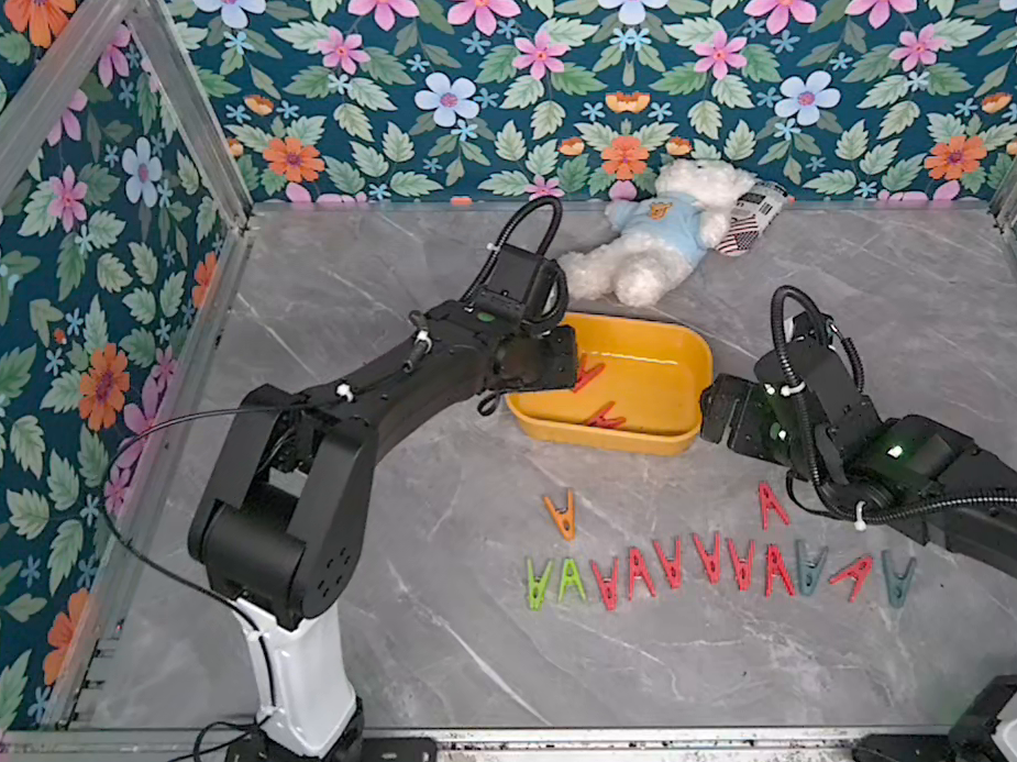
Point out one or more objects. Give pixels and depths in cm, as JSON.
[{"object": "orange clothespin", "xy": [563, 515], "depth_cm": 90.9}]
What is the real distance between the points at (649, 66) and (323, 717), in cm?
82.5
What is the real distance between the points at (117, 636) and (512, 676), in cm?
42.6
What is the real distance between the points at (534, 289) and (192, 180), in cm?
65.3
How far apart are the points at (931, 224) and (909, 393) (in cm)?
31.3
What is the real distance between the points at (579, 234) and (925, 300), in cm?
49.8
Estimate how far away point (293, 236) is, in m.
1.21
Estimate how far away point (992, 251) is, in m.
1.18
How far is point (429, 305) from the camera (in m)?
1.11
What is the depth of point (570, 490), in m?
0.93
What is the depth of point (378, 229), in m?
1.23
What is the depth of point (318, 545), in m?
0.49
